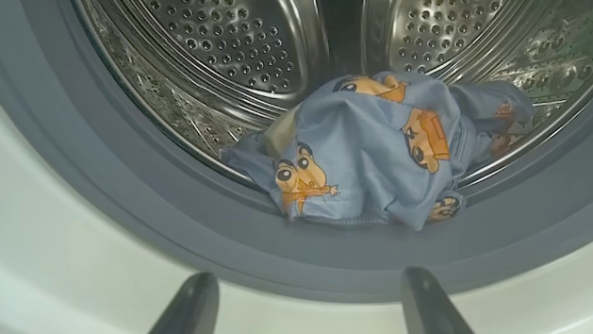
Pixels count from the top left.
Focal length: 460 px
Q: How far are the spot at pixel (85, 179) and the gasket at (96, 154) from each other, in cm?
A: 1.3 cm
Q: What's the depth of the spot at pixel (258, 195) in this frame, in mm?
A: 261 mm
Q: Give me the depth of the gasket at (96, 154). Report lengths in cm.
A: 19.6 cm
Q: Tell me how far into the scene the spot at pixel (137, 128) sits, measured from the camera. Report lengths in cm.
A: 23.6 cm
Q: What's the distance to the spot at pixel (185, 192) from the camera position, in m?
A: 0.232 m
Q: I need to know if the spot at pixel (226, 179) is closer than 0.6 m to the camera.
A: Yes
